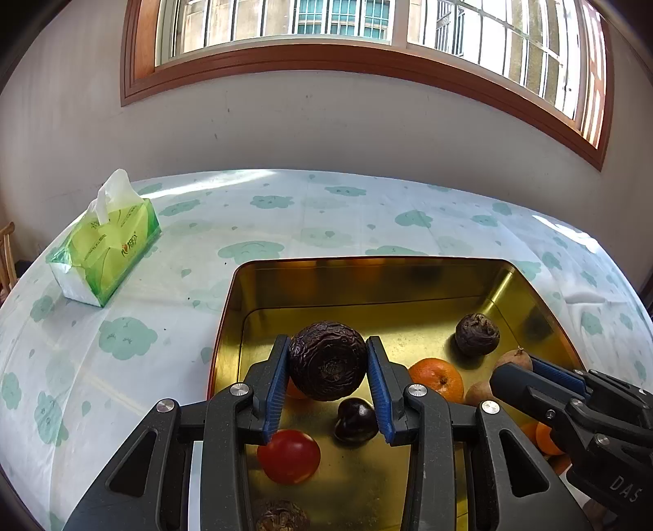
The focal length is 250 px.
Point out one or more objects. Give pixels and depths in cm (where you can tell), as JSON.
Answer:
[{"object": "green tissue pack", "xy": [106, 249]}, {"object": "dark wrinkled passion fruit", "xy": [327, 360], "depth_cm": 10.2}, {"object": "red tomato", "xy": [288, 456], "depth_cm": 9.3}, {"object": "dark plum", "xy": [354, 421], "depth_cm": 11.4}, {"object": "gold metal tray", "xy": [408, 282], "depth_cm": 19.2}]

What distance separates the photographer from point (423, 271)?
186 mm

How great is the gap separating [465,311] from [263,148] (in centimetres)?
54.3

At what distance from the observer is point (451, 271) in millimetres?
189

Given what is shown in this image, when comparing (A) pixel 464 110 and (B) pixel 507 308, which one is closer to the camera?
(B) pixel 507 308

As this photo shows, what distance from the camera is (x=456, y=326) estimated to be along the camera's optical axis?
0.583 feet

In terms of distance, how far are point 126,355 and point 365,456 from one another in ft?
0.61

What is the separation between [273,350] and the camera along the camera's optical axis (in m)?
0.10

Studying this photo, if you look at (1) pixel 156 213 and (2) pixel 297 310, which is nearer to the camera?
(2) pixel 297 310

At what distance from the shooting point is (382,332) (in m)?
0.18

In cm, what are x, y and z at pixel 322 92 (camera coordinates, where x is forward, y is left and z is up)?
(43.9, 1.2, 40.2)

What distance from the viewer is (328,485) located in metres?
0.10

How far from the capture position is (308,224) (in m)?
0.30

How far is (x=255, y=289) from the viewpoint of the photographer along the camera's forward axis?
173mm

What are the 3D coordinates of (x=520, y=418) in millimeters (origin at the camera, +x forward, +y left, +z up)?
(124, -145, -107)

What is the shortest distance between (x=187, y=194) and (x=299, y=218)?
0.721ft

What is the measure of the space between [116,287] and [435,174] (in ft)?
2.13

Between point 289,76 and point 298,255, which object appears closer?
point 298,255
